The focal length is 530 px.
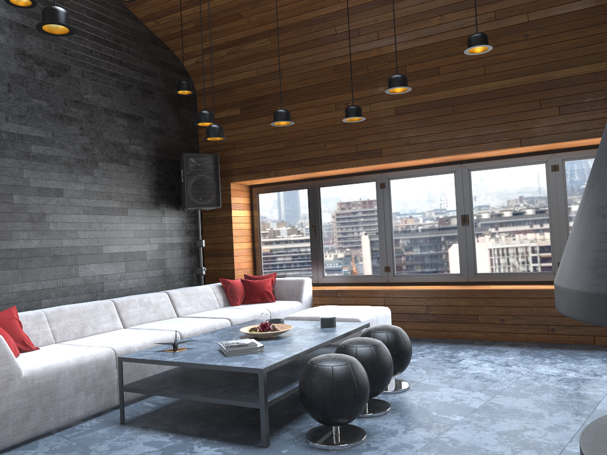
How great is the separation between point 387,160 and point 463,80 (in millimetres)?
1156

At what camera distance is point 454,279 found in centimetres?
604

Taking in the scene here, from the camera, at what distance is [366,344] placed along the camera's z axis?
3341 millimetres

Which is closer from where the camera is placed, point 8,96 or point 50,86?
point 8,96

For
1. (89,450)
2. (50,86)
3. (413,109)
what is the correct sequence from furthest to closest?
(413,109) → (50,86) → (89,450)

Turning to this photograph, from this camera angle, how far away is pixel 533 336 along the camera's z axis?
17.1ft

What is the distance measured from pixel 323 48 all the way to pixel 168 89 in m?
2.09

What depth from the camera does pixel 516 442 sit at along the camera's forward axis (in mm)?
2769

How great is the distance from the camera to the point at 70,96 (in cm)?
548

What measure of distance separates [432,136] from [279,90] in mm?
2079

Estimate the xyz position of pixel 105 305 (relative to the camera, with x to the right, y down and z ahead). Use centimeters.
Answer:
(-172, 69, 458)

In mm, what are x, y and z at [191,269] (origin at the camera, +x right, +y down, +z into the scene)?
(-1487, 576, 6961)

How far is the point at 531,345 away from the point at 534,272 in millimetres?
910

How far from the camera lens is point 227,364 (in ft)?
9.97

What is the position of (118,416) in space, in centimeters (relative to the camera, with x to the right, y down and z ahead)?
(-125, 128, 356)

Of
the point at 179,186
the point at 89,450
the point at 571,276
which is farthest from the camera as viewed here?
the point at 179,186

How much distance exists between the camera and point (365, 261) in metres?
6.58

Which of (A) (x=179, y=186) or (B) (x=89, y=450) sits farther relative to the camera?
(A) (x=179, y=186)

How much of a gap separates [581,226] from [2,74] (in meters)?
5.06

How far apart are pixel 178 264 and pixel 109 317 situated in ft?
7.27

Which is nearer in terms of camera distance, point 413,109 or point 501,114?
point 501,114

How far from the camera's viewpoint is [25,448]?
3041mm

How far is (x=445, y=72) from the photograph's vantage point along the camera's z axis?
565 cm
